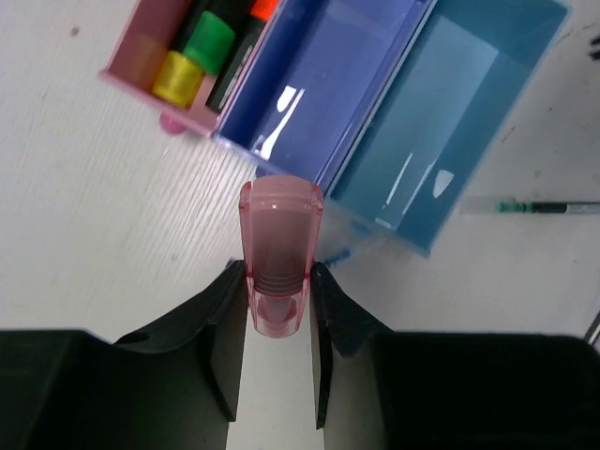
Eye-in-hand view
The width of the pink highlighter is 2.5cm.
The camera sees the purple-blue tray at pixel (337, 88) at a depth of 27.9cm.
The pink tray at pixel (142, 58) appears at a camera distance of 23.8cm.
